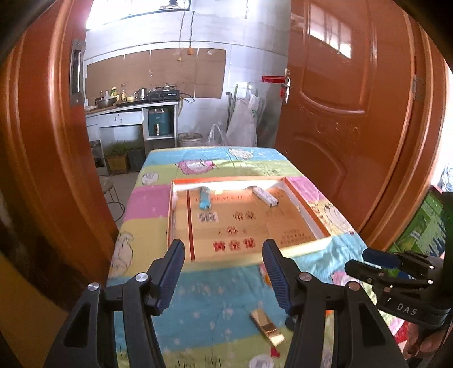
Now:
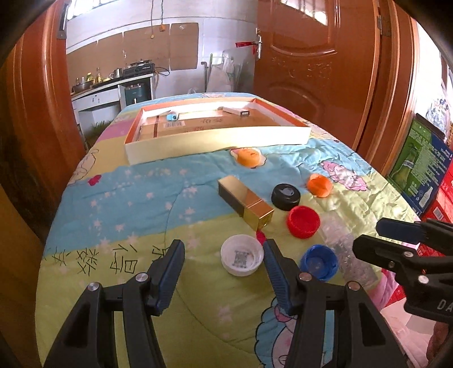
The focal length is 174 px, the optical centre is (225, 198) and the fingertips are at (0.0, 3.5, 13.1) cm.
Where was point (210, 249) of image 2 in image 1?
[242, 359]
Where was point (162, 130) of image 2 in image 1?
[197, 226]
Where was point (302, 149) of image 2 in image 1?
[320, 259]
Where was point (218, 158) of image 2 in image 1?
[250, 277]
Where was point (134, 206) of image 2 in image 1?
[186, 325]
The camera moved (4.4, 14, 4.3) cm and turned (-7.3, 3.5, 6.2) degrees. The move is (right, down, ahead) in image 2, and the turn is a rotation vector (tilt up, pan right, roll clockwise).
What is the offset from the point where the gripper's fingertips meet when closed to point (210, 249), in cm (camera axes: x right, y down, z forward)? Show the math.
Same point in image 1: (242, 359)
Lens distortion: too large to triangulate
Depth by eye ≈ 13.1 cm
Right of the camera ≈ -1.1 cm
Down from the camera ≈ 4.0 cm
Offset = (right, down, depth) - fingertips = (-1.1, 4.0, 13.1) - (0.0, 3.5, 13.1) = (-1.1, 0.5, 0.0) cm
Is that point where the fingertips would close? yes
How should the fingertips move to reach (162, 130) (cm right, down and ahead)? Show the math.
Same point in image 1: (197, 226)
Lens distortion: too large to triangulate
Depth by eye ≈ 28.2 cm
Right of the camera ≈ -11.2 cm
Down from the camera ≈ -12.2 cm
Offset = (right, down, depth) - fingertips = (-11.2, -12.2, 28.2) - (0.0, 3.5, 13.1) = (-11.2, -15.7, 15.1) cm
Is that point where the fingertips would close? no
